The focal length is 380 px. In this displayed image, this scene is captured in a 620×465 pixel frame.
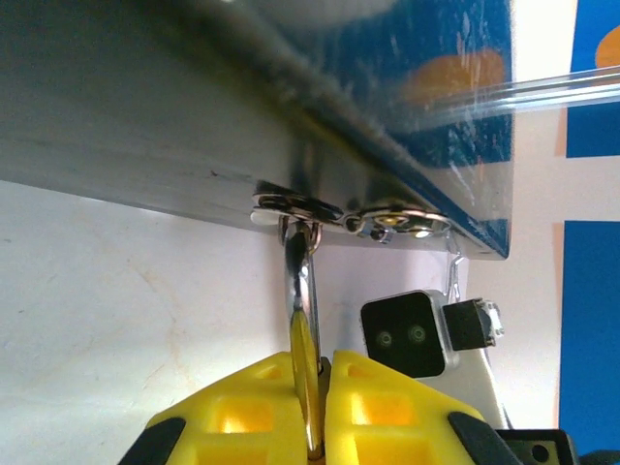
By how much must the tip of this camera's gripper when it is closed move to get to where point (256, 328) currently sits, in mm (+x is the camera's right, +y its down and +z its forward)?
(-23, 5, 58)

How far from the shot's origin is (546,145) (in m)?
0.66

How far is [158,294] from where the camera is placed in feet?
0.37

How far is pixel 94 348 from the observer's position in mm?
97

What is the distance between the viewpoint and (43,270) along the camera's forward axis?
0.282 ft

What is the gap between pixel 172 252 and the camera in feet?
0.38

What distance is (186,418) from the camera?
6.3 centimetres

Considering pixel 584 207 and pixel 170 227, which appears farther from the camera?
pixel 584 207

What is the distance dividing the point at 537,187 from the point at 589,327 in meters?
0.23

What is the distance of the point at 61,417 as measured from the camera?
9.0 cm

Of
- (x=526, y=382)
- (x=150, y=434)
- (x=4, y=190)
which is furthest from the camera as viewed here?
(x=526, y=382)

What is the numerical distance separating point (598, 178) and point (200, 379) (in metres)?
0.70

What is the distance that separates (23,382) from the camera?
0.08 m

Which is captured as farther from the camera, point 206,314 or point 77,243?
point 206,314

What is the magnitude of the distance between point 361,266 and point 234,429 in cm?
17.5

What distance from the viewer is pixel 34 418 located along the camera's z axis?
0.09 m

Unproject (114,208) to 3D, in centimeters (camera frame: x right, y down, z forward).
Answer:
(-5.2, -0.6, 10.0)

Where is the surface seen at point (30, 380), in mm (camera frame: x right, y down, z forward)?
(-63, 34, 85)

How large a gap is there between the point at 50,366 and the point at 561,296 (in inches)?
26.00

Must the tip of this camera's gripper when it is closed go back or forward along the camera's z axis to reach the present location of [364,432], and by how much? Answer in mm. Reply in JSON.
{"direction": "back", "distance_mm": 35}

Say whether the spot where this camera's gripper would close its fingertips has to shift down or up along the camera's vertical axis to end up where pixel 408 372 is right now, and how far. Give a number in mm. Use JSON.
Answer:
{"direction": "down", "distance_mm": 36}

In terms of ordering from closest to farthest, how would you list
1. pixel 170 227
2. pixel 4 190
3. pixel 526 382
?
pixel 4 190
pixel 170 227
pixel 526 382

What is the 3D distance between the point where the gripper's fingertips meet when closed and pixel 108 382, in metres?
0.06

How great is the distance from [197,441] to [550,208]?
0.70 m

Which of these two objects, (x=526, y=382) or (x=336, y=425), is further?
(x=526, y=382)

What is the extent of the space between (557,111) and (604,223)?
0.22 meters

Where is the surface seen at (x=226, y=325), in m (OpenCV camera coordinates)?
(-0.031, 0.034, 0.137)
